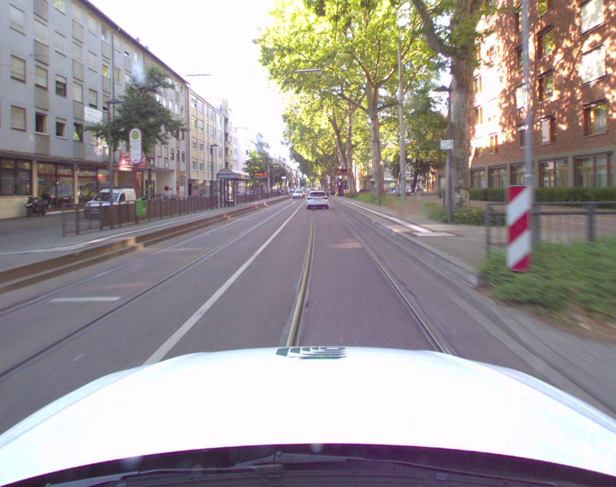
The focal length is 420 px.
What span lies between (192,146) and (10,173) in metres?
31.4

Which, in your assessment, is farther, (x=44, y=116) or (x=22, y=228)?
(x=44, y=116)

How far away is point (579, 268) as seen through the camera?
192 inches

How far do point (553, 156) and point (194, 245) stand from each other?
26648 millimetres

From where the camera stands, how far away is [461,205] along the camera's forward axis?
15.6 metres

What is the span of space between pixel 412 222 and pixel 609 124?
1672 centimetres

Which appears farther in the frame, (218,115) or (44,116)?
(218,115)

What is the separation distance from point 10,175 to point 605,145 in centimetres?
3432

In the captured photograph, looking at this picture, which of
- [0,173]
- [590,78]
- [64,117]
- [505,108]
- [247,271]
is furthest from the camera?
[505,108]

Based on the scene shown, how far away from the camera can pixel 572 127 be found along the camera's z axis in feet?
86.0

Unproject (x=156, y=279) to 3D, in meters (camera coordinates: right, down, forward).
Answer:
(-2.66, 0.59, 7.55)

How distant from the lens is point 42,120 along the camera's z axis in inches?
996

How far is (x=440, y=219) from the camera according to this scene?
14550mm

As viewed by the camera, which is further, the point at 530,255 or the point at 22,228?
the point at 22,228

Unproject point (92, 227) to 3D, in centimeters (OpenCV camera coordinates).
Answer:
(-709, -56, 1396)

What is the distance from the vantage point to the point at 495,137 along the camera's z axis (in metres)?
37.2

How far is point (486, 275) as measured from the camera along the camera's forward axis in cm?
558

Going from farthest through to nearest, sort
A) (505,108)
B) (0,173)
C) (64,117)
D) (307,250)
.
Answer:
(505,108) > (64,117) > (0,173) > (307,250)

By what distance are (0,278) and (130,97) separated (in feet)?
79.7

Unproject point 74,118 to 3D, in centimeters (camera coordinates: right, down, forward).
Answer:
(-1610, -854, 2823)

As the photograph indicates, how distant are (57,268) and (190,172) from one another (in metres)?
47.9

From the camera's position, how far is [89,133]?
99.9ft

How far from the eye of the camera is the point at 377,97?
35.3m
